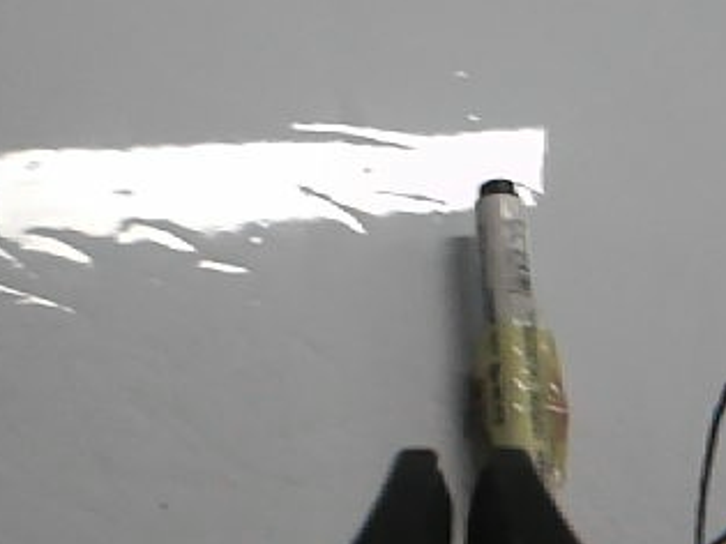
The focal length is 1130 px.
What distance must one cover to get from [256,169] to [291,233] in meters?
0.02

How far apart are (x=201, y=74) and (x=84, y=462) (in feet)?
0.41

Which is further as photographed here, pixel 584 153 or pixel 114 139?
pixel 584 153

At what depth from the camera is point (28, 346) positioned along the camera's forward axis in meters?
0.32

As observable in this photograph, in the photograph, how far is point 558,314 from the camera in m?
0.37

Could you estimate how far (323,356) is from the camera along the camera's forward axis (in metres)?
0.34

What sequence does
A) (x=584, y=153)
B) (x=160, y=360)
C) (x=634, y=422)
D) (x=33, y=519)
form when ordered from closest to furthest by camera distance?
1. (x=33, y=519)
2. (x=160, y=360)
3. (x=634, y=422)
4. (x=584, y=153)

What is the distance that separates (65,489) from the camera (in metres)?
0.31

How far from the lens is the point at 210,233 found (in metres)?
0.34

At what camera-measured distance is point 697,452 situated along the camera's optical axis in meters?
0.36

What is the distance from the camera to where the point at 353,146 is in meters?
0.37

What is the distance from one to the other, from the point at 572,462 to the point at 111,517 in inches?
5.34

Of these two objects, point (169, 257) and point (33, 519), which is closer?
point (33, 519)

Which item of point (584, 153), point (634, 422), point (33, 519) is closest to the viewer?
point (33, 519)

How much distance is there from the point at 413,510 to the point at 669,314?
29.6 cm

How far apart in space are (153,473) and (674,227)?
195 millimetres

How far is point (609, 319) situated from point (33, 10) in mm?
206

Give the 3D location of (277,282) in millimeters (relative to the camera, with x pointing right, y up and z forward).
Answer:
(-25, -3, 346)

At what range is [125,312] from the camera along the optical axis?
329 millimetres

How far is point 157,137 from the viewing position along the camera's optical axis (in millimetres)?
352

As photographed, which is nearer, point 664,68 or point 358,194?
point 358,194

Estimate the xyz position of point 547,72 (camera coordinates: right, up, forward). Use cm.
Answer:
(6.7, 7.2, 40.4)

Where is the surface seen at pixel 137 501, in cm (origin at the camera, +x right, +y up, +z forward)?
(-5.9, -6.0, 31.1)
